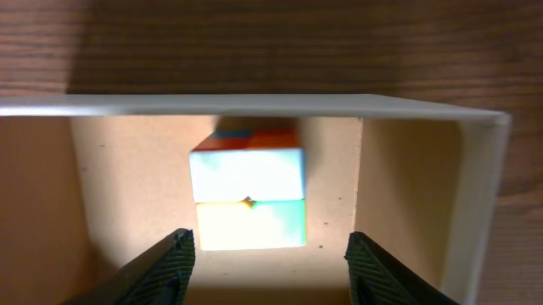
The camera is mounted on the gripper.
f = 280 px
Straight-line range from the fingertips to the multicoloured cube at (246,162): 4.1 cm.
